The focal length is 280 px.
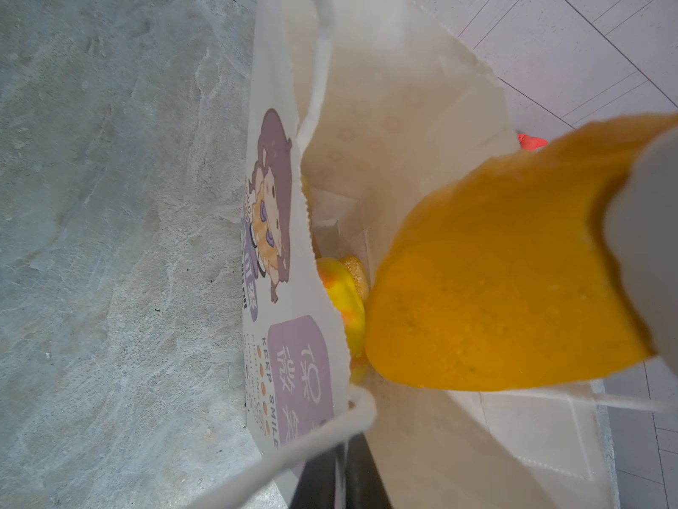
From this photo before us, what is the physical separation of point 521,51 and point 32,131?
0.703 meters

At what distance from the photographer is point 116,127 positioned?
31.0cm

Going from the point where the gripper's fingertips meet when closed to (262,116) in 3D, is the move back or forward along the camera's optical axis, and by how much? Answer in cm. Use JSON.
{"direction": "forward", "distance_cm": 3.0}

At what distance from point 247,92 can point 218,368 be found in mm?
326

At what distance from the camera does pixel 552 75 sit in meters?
0.550

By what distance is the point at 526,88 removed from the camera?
1.902 ft

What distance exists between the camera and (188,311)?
11.90 inches

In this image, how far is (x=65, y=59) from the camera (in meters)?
0.303

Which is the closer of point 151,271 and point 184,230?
point 151,271

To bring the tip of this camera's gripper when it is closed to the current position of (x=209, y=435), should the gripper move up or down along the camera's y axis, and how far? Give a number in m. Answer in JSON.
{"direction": "down", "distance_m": 0.120}

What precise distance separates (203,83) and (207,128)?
0.057 meters

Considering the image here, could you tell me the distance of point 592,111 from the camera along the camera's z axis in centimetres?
60.7

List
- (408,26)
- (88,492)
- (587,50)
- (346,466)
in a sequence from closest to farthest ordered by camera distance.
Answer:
(346,466)
(408,26)
(88,492)
(587,50)

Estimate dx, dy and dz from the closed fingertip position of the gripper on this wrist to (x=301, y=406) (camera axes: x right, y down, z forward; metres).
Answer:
(-0.014, 0.002, 0.018)

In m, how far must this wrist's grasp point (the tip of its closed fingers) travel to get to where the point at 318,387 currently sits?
0.014

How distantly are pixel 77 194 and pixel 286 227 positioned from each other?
0.979ft

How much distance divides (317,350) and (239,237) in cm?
27.6

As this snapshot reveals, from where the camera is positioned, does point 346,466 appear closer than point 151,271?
Yes

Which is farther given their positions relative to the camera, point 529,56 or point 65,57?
point 529,56

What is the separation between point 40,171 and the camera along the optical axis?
274 millimetres

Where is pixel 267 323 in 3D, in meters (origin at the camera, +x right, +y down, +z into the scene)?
(-0.038, 0.034, 0.151)

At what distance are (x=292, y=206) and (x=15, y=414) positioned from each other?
0.317 m

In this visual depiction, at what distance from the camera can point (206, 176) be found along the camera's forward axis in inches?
13.36

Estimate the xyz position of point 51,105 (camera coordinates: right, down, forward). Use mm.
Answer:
(-287, -139, 289)

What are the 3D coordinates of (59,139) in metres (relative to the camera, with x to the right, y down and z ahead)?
(-0.278, -0.106, 0.286)

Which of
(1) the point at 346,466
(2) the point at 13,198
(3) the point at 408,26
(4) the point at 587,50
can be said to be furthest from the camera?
(4) the point at 587,50

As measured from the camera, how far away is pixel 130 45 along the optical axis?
0.335 metres
